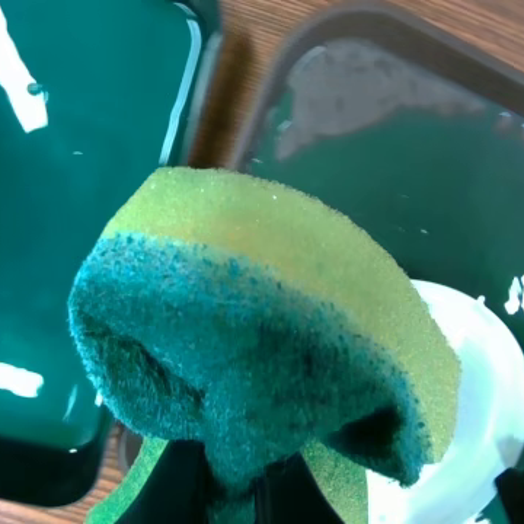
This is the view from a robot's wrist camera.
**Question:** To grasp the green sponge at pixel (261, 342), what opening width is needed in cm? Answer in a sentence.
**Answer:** To grasp the green sponge at pixel (261, 342), the gripper must open about 4.5 cm.

